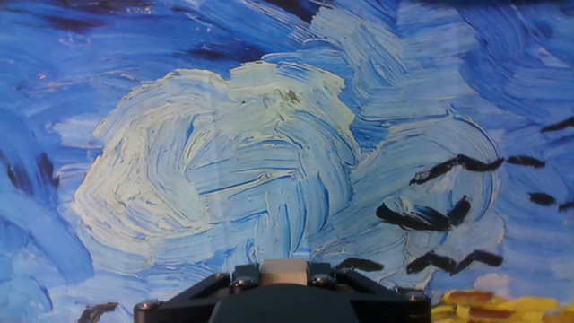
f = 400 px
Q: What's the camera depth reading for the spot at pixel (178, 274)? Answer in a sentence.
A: From where the picture was taken, the spot at pixel (178, 274) is about 32.0 centimeters away.
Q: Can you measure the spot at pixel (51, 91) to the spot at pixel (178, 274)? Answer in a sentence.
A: The distance from the spot at pixel (51, 91) to the spot at pixel (178, 274) is 17.2 centimeters.
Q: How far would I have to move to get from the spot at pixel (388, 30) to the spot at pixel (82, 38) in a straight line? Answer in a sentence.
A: The Euclidean distance from the spot at pixel (388, 30) to the spot at pixel (82, 38) measures 23.2 centimeters.
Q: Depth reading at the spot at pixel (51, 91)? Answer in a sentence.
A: From the viewpoint of this photo, the spot at pixel (51, 91) is 31.3 centimeters away.
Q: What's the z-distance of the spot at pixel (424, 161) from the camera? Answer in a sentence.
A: Seen from the camera, the spot at pixel (424, 161) lies at a depth of 31.2 centimeters.
